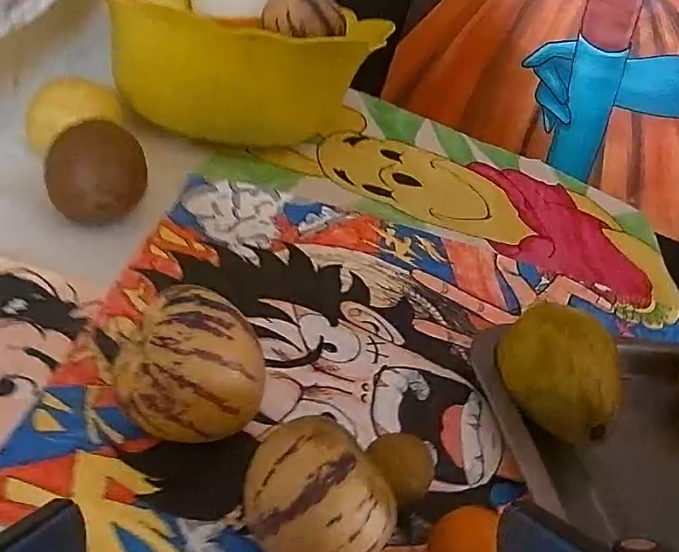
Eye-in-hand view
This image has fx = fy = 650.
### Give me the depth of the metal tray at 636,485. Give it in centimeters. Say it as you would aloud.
twenty-seven centimetres

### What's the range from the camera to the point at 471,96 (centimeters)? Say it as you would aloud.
eighty-two centimetres

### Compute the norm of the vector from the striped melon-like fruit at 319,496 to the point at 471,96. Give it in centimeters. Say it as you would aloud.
seventy-three centimetres

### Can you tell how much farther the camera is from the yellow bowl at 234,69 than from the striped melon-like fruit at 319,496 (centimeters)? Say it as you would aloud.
twenty-one centimetres

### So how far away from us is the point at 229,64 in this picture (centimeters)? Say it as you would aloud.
thirty-eight centimetres

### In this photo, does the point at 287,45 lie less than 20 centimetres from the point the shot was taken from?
no

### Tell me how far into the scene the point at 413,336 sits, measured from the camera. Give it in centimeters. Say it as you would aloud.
thirty-two centimetres

